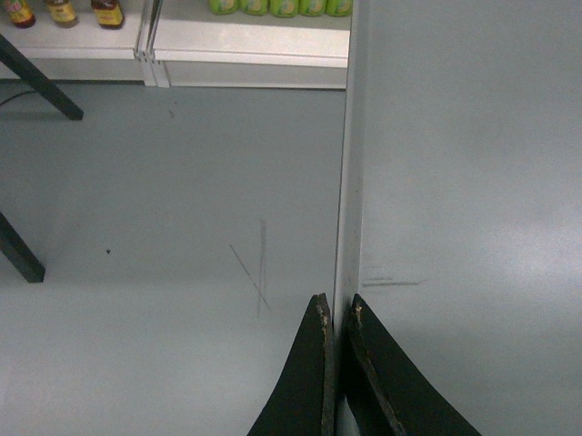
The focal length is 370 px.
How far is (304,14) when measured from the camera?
3.893 feet

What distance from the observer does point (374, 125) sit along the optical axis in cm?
13.4

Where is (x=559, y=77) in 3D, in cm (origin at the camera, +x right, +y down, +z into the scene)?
(10.0, -5.7, 14.1)

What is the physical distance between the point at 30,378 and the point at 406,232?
1010 millimetres

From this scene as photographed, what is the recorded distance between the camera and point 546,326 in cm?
11.1

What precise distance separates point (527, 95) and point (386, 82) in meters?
0.051

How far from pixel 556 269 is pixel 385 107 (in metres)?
0.079

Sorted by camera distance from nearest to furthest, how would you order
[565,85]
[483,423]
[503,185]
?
[483,423] < [503,185] < [565,85]

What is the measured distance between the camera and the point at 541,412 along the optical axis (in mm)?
104

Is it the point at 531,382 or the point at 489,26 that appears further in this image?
the point at 489,26

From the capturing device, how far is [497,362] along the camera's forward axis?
0.106m

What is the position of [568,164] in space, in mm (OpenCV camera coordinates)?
(99, -22, 135)

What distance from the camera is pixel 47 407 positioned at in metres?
0.790

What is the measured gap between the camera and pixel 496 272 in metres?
0.106

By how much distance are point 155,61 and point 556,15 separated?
46.84 inches

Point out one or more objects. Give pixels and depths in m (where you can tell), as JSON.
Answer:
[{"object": "low shelf board", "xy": [246, 41]}, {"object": "tray", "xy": [474, 182], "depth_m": 0.117}]

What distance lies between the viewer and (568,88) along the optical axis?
142mm

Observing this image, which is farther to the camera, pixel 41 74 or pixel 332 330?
pixel 41 74
